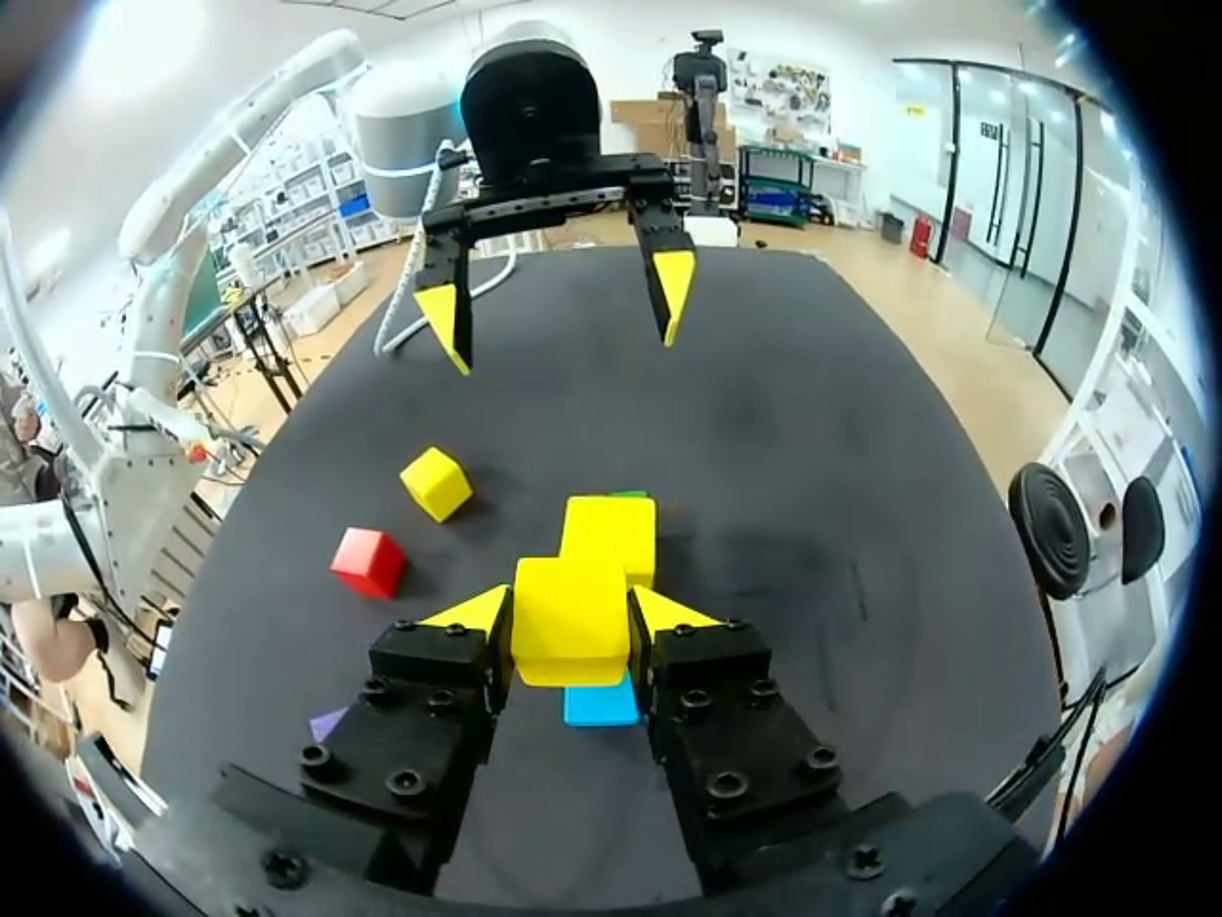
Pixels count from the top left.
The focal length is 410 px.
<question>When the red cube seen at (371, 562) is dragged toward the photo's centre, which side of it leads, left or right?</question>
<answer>right</answer>
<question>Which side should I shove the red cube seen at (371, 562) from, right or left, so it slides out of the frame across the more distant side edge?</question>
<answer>left</answer>
